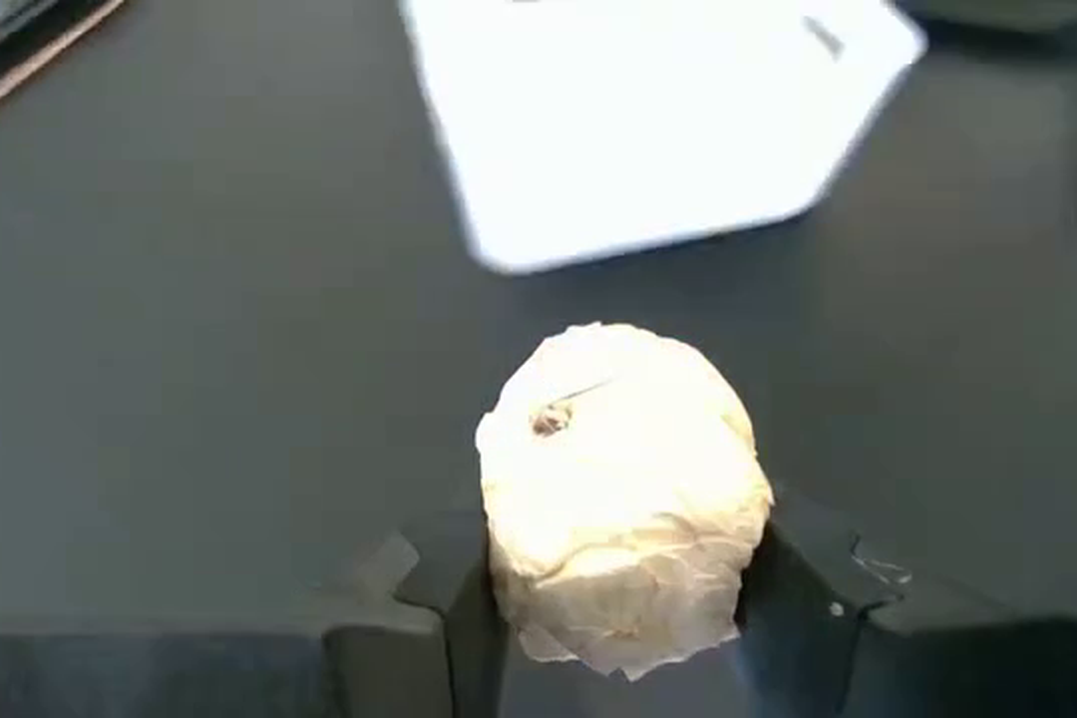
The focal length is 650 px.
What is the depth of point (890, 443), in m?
0.26
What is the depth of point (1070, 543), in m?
0.24
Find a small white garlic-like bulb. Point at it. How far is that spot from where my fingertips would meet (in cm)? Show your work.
Where the fingertips would meet: at (610, 478), depth ≈ 11.0 cm
Small white garlic-like bulb: at (627, 487), depth ≈ 7.8 cm
Forward = object depth − fingertip depth = 7.8 − 11.0 = -3.2 cm
Right of the fingertips ≈ -0.1 cm
Down from the fingertips ≈ -0.4 cm
Total distance = √(forward² + right² + down²) = √((-3.2)² + (-0.1)² + (-0.4)²) = 3.2 cm
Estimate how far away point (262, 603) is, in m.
0.22
